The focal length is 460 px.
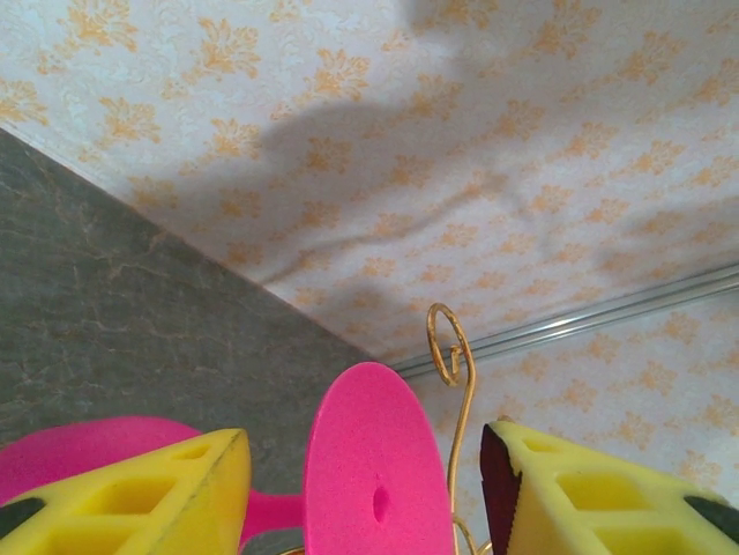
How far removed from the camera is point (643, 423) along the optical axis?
72.1cm

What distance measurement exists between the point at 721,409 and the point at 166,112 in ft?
2.77

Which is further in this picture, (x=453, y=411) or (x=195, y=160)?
(x=453, y=411)

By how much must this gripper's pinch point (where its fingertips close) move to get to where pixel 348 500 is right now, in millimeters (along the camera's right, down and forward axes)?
(-5, 17, 13)

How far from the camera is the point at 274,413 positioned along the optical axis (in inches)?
23.83

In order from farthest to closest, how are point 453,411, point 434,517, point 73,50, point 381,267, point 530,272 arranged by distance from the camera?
point 453,411 → point 530,272 → point 381,267 → point 73,50 → point 434,517

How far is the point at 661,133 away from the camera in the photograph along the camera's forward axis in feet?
1.59

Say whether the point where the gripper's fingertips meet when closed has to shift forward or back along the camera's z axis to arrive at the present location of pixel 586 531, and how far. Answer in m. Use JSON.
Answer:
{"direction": "back", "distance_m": 0.038}

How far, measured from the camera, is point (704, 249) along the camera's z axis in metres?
0.69

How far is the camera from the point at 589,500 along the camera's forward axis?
71 mm

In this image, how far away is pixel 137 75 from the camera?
38.7 centimetres

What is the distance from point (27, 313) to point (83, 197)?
14.1 centimetres

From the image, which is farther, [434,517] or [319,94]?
[319,94]

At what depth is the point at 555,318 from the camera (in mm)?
837

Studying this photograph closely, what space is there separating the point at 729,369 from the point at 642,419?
0.15m

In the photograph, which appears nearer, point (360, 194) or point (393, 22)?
point (393, 22)

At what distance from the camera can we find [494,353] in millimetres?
889

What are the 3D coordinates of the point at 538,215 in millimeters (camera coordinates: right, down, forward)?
(228, -82, 592)

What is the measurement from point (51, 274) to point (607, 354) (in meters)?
0.82

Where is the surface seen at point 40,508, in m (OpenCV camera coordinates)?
(-0.045, 0.032, 0.063)

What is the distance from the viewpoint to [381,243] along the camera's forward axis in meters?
0.62

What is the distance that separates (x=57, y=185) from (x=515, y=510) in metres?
0.51

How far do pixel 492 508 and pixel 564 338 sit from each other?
32.88 inches

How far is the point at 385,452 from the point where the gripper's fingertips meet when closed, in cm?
3.3

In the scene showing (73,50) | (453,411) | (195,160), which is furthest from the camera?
(453,411)

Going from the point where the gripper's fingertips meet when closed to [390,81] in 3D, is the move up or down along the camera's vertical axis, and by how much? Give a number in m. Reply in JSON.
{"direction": "up", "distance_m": 0.214}

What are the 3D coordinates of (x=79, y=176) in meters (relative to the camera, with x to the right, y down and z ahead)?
(-0.296, -0.106, 0.468)
